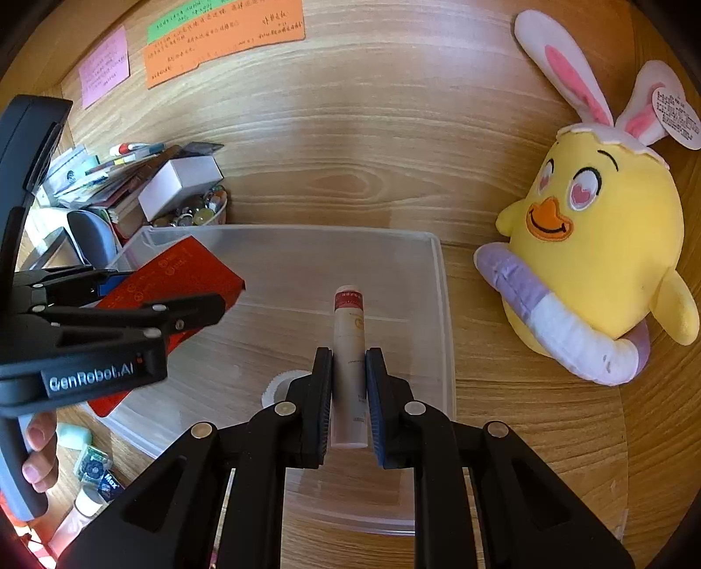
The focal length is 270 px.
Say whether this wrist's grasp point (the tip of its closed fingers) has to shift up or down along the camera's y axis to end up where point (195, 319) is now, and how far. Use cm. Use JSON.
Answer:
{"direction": "up", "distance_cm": 2.2}

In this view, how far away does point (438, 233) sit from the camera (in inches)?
10.74

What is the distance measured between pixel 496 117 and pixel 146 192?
0.347 metres

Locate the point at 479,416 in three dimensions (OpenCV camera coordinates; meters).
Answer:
(0.090, 0.085, 0.152)

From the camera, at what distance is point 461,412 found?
6.18 inches

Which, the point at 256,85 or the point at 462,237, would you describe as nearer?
the point at 256,85

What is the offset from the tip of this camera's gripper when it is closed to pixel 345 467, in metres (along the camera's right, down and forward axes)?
(-0.001, 0.070, 0.009)

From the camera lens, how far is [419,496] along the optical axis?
0.047 metres

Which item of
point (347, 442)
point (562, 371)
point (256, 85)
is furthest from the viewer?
point (256, 85)

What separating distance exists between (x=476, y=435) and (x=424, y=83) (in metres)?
0.242

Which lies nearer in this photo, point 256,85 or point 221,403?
point 221,403

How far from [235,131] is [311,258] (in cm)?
17.6

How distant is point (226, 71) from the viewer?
0.600 feet

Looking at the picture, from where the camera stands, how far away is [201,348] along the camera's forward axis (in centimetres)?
20.0

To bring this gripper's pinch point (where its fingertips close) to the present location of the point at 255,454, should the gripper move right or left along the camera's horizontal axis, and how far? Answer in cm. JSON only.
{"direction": "left", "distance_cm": 2.4}

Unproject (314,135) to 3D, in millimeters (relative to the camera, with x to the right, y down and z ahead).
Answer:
(-30, -148, 227)

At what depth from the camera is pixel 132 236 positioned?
0.792 feet

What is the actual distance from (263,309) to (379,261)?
11.0cm

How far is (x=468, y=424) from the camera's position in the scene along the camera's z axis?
150 millimetres

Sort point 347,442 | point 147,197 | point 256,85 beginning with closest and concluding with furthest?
point 347,442 → point 256,85 → point 147,197

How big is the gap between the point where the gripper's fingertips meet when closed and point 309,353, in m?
0.072

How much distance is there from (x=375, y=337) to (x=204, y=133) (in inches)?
11.10

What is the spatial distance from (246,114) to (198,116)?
2.54 inches

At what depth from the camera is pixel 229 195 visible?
0.291 m

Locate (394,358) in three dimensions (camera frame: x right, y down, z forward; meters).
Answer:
(0.035, 0.048, 0.187)

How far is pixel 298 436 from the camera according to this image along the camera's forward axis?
0.231ft

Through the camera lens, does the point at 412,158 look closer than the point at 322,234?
No
